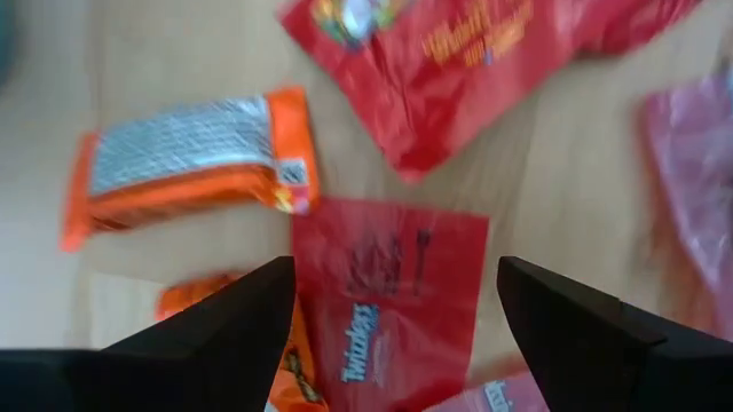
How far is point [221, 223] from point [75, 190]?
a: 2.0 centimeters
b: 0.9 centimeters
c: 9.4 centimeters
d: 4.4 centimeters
d
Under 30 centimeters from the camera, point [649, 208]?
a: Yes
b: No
a
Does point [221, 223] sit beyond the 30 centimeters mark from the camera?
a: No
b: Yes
a
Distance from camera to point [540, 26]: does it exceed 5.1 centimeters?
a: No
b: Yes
b
